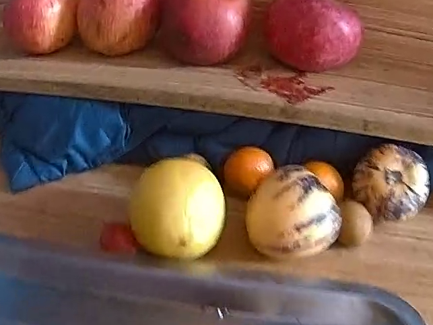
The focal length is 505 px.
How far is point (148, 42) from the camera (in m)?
0.35
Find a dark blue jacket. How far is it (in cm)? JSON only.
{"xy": [63, 141], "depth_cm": 33.4}
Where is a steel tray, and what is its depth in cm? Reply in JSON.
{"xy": [333, 297], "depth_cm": 26.4}
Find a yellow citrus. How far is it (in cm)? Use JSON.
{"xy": [175, 207], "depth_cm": 27.1}
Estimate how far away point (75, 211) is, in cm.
32.0
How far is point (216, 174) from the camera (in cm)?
35.1
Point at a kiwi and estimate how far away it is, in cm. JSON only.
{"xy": [356, 222], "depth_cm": 30.4}
